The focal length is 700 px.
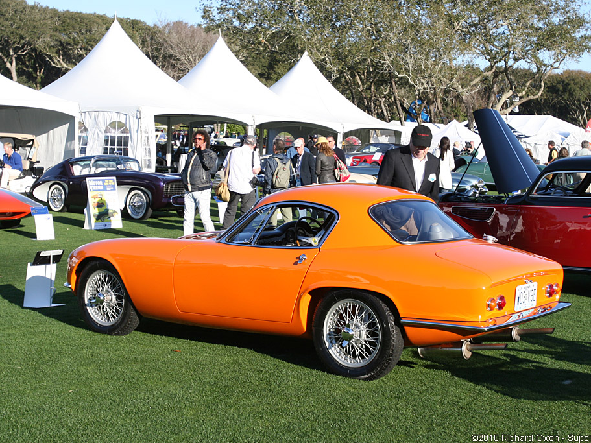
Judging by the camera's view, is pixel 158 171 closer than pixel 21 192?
No

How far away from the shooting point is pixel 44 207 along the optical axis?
12607 millimetres

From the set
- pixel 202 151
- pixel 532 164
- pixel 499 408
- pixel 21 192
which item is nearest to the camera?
pixel 499 408

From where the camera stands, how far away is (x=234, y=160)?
11.1 m

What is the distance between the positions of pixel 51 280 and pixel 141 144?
15414mm

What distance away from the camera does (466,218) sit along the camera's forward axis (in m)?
8.74

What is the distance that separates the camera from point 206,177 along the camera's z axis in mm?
11218

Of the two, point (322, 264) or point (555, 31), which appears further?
point (555, 31)

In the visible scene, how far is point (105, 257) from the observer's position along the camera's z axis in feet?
20.0

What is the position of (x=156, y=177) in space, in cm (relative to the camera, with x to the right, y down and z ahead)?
(-319, -101, 1588)

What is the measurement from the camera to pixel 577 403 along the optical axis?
172 inches

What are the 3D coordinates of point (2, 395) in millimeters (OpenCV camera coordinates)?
(-1888, 1124, 4476)

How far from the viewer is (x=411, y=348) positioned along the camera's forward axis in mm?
5579

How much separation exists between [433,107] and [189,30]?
1231 inches

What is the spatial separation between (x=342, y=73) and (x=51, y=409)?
49589mm

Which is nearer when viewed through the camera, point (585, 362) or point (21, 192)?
point (585, 362)

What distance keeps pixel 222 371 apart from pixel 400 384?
50.6 inches

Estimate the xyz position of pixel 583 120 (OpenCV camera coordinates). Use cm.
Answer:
(3276, -1144, 7908)

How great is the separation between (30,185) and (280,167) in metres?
10.5

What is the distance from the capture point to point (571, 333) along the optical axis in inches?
248

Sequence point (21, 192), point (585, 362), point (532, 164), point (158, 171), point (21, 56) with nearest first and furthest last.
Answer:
point (585, 362)
point (532, 164)
point (21, 192)
point (158, 171)
point (21, 56)

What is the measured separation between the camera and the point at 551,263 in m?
5.20

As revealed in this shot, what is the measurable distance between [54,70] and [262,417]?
7449cm
